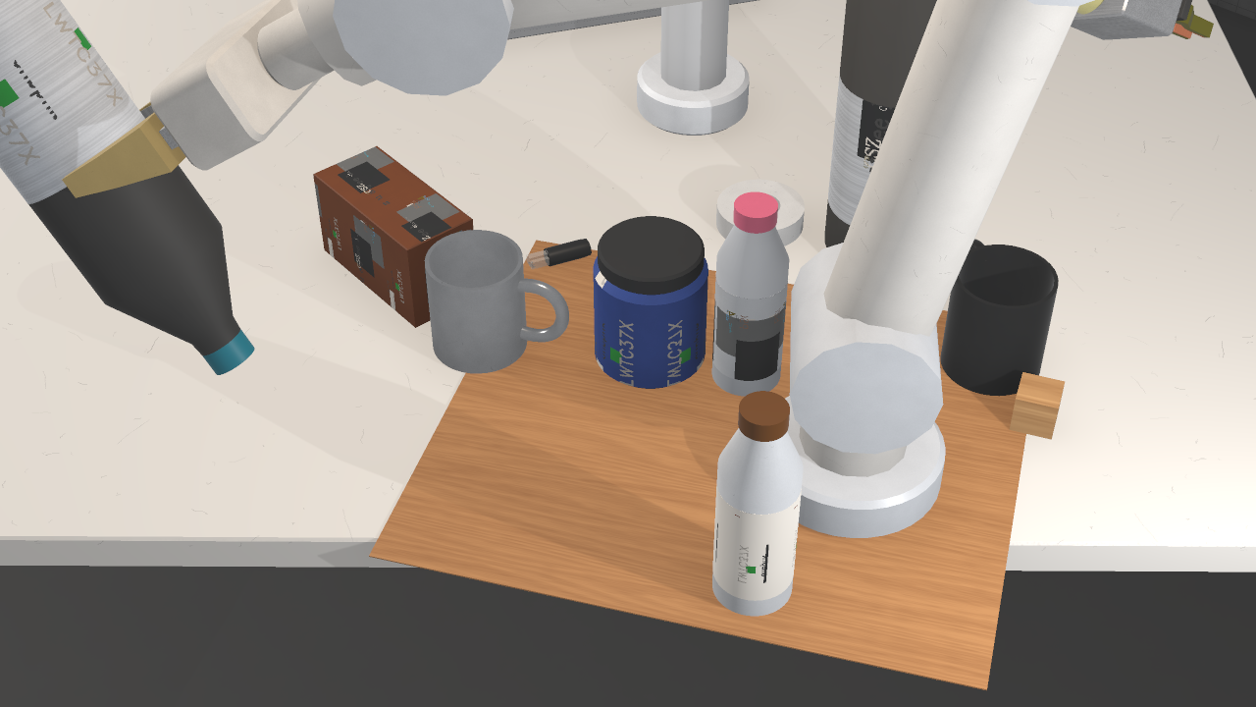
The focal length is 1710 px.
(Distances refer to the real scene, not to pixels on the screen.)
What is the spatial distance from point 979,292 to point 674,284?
9.55 inches

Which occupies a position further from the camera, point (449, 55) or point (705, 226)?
point (705, 226)

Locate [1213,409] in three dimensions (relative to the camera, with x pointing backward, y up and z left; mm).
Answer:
(-1234, -41, -421)

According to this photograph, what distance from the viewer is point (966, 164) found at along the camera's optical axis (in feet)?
3.163

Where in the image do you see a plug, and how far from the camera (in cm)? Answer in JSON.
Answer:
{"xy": [559, 253], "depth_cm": 135.2}

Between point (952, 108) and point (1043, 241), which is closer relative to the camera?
point (952, 108)

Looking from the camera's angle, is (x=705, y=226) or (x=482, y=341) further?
(x=705, y=226)

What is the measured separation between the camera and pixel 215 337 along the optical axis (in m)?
1.094

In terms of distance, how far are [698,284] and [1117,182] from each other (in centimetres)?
44.7

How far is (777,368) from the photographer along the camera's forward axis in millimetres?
1242

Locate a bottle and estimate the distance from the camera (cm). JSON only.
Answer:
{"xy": [750, 299], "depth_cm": 118.4}

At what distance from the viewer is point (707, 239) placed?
1387 millimetres

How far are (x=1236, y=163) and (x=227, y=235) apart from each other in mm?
852

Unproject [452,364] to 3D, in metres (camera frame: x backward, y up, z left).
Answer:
(-1.264, -0.008, 0.129)

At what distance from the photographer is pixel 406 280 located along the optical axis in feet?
4.190

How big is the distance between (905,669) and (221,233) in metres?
0.507

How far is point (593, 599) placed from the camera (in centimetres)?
109.9

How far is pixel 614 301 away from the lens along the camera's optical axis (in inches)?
47.25

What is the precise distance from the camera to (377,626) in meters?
2.258
